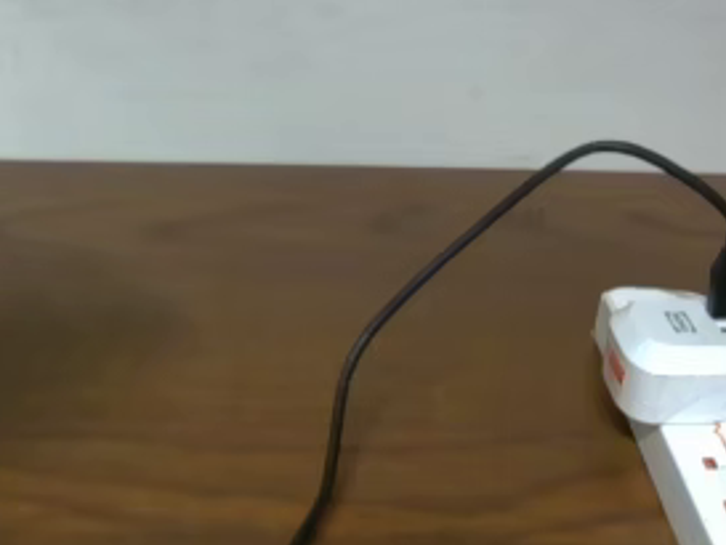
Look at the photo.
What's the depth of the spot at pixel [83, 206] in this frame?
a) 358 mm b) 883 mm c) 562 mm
c)

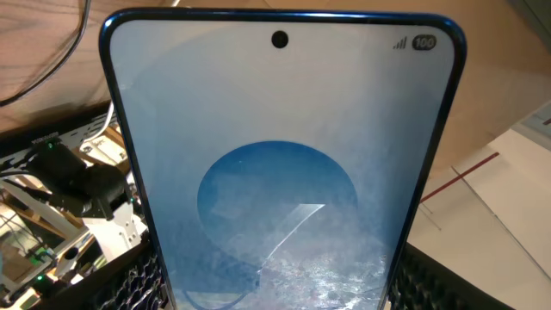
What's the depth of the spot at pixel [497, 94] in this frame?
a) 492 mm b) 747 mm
b)

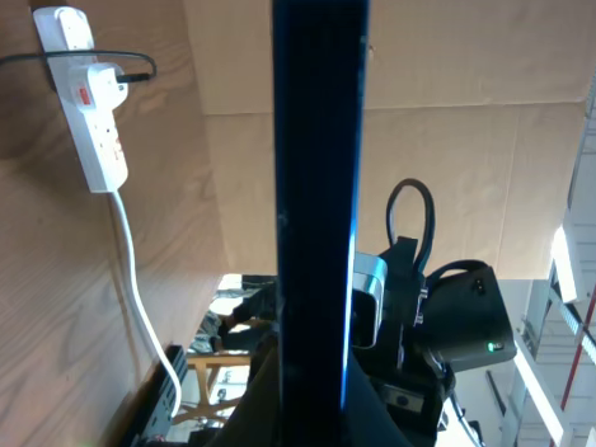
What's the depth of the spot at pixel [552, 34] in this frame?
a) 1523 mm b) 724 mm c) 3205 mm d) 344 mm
b)

